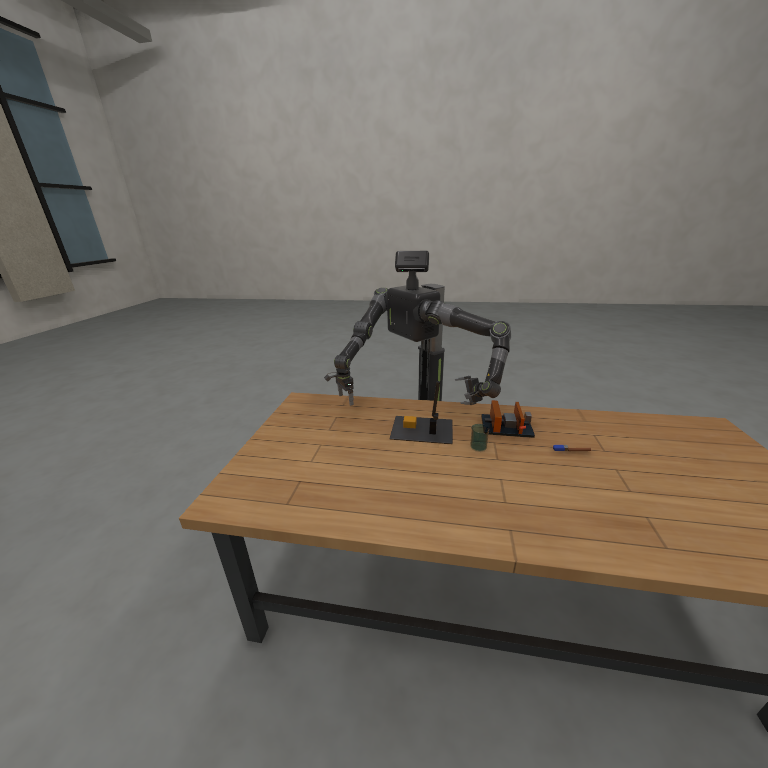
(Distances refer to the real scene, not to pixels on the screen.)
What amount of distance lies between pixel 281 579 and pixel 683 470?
1878 mm

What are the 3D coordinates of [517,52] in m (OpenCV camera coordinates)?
(2.134, -5.298, 5.608)

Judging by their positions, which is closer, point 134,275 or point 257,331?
point 257,331

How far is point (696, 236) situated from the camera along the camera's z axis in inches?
245.86

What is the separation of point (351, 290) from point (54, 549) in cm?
656.3

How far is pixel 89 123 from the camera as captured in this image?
22.173 feet

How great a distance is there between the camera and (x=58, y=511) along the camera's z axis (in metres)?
2.295

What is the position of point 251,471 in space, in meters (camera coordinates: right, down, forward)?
(-0.531, 0.351, 1.407)

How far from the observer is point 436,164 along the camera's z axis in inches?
253.88

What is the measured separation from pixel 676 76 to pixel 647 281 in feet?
10.197

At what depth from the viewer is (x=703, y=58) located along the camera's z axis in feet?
17.333

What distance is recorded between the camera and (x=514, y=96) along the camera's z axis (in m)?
5.847

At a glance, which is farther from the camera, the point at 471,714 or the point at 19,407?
the point at 19,407

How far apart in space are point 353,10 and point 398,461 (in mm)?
7737

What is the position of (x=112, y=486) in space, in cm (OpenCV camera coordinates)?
(-193.5, 73.0, 250.0)

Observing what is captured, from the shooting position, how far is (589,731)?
4.142 ft

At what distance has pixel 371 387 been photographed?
12.579 ft

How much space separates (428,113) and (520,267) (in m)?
3.202

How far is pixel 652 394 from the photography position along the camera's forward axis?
3.528 meters

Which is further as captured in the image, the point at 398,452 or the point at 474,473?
the point at 398,452

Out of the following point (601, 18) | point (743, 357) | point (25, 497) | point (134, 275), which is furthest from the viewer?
point (134, 275)

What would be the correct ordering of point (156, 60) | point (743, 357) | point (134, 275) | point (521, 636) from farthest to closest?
point (134, 275) > point (156, 60) > point (743, 357) > point (521, 636)

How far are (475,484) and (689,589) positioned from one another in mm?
630
